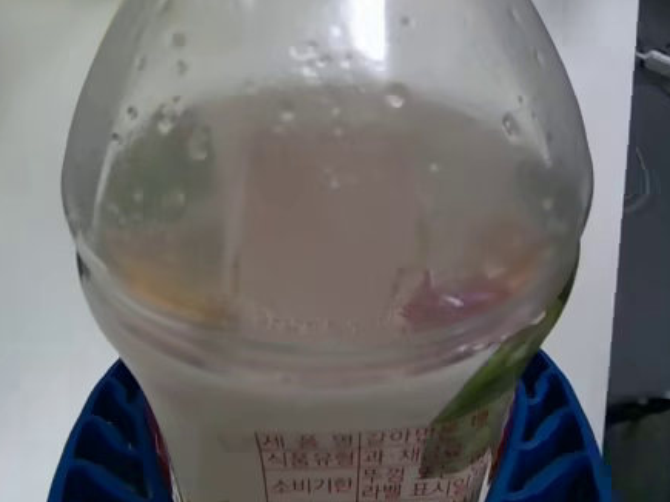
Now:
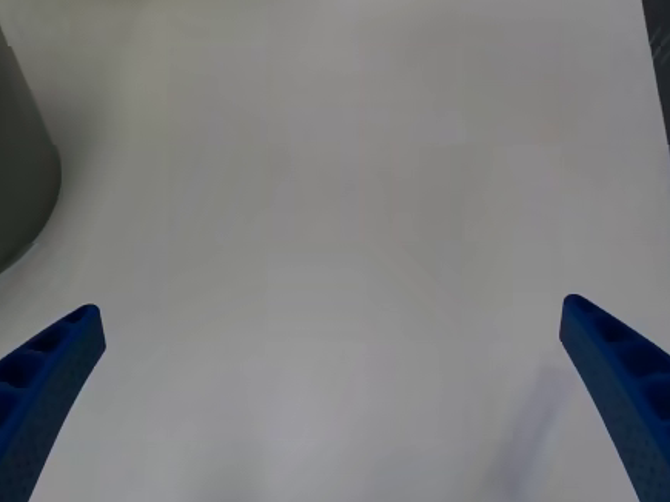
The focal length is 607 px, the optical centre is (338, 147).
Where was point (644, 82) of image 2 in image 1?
[603, 301]
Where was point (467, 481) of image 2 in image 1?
out of view
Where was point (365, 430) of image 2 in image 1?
out of view
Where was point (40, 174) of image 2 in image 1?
out of view
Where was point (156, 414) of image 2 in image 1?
out of view
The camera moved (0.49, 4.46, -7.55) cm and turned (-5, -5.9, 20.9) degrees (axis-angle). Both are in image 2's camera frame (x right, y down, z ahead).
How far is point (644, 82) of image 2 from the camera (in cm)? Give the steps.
Same point in image 1: (603, 301)
Lens distortion: small
With the camera's turn undone = (603, 301) rotated by (5, 5.9, -20.9) degrees = (707, 134)
Parallax in x = 707 - 644 = 63 px
Pixels from centre = 707 - 338 = 369 px
Depth = (focal length × move right - pixels from centre × move ahead) / parallax = (607 × 0.49 - 369 × (-7.55)) / 63 = (297.43 - (-2785.95)) / 63 = 3083.38 / 63 = 48.9 cm
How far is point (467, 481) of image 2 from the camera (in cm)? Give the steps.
Same point in image 1: out of view, so can't triangulate
Estimated depth ≈ 33.0 cm
